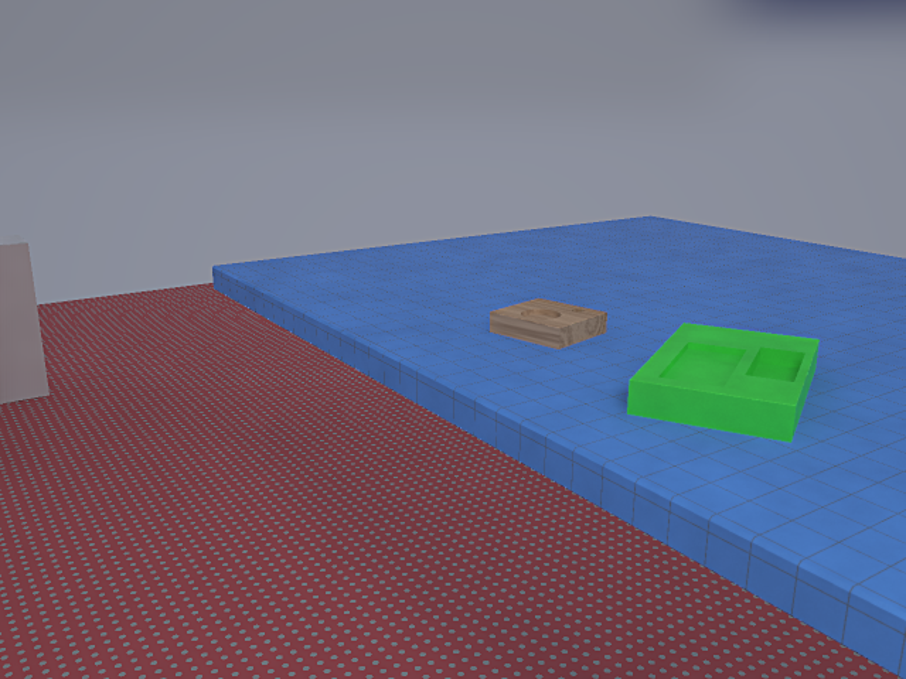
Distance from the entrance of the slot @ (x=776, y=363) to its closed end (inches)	0.5
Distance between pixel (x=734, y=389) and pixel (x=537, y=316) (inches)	9.5
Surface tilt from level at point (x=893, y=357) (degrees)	0
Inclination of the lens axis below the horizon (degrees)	17
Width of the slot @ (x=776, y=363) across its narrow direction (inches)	1.2
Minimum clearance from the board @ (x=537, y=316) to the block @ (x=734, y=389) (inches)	2.9
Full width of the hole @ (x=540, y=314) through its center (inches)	1.4
